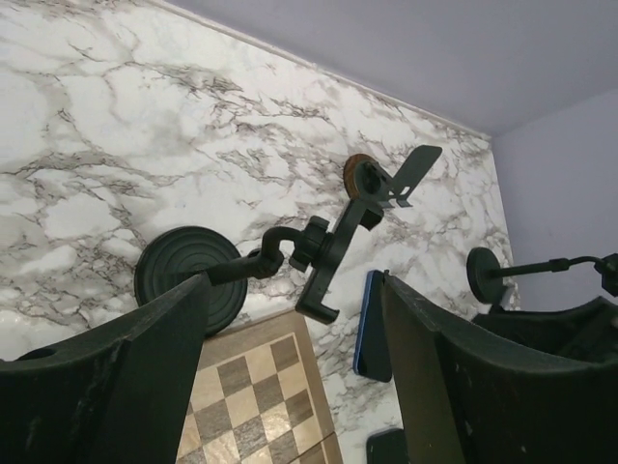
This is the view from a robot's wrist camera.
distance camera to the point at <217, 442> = 13.4 inches
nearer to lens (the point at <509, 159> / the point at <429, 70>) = the point at <429, 70>
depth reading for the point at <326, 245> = 8.6 inches
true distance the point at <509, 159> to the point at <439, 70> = 15.2 inches
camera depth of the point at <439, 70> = 24.7 inches
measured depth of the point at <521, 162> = 34.5 inches
